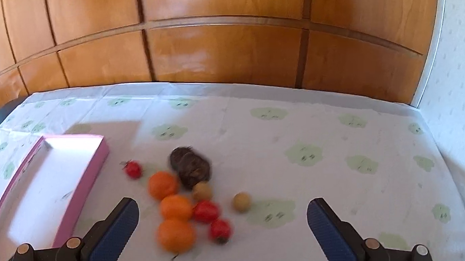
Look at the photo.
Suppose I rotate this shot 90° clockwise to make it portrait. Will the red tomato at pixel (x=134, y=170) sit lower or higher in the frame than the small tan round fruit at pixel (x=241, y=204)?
Higher.
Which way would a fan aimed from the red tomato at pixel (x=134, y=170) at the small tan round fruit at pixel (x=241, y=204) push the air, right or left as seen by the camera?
Right.
